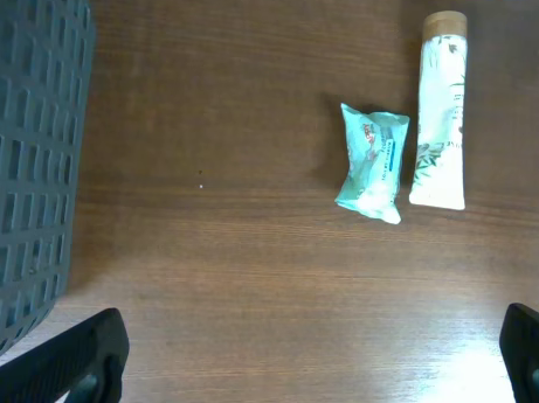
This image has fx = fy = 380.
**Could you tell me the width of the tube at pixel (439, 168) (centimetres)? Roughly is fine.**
roughly 5 cm

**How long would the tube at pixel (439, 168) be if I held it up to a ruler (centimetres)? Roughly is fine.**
roughly 22 cm

